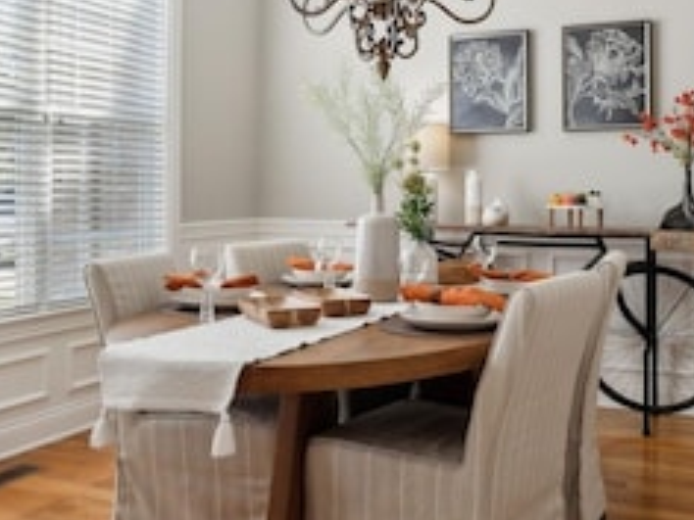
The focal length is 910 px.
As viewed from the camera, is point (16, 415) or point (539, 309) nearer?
point (539, 309)

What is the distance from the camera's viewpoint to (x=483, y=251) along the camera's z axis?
14.6 feet

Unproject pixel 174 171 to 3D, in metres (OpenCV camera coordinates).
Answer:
(-0.89, -0.47, 4.77)

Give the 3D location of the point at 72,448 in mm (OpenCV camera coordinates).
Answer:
(-1163, 786, 3990)

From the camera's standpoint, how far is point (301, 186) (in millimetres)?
5392

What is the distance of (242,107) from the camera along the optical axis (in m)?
5.35

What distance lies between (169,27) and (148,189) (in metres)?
0.86

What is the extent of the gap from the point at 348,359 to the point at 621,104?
2958 millimetres

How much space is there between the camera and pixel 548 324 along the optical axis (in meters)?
2.08

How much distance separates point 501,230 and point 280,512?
2.28m

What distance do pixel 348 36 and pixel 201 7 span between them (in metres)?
0.84

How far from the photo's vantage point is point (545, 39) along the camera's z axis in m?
4.62

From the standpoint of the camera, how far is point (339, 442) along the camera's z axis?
2.26m

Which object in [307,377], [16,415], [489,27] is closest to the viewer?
[307,377]

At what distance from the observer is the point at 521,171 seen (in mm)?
4727

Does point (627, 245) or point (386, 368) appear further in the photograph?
point (627, 245)

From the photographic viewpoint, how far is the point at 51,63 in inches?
157

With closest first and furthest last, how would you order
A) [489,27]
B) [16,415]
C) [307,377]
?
[307,377] < [16,415] < [489,27]

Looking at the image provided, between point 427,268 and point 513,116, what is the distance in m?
2.03

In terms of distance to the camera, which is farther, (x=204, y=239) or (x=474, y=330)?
(x=204, y=239)

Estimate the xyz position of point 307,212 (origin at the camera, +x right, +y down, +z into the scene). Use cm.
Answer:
(-23, -29, 539)

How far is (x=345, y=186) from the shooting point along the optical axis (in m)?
5.26

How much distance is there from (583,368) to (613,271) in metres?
0.34
